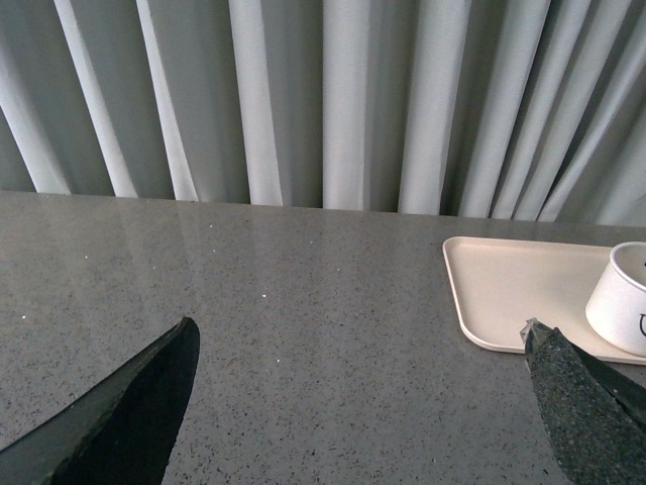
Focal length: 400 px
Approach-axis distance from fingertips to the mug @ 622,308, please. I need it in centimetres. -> 23.0
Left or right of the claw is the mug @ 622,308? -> right
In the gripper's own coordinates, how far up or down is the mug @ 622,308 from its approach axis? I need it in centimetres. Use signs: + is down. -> 17.6
